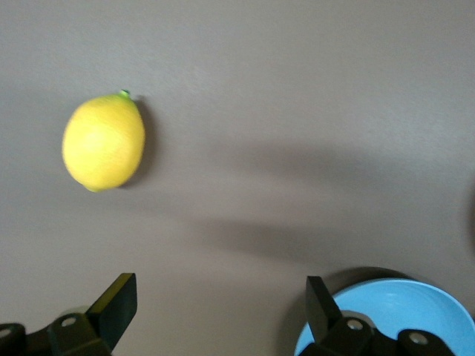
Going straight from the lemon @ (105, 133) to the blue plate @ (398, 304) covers 0.340 metres.
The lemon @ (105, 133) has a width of 0.067 metres.
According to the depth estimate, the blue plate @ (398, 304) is 0.313 metres from the camera.
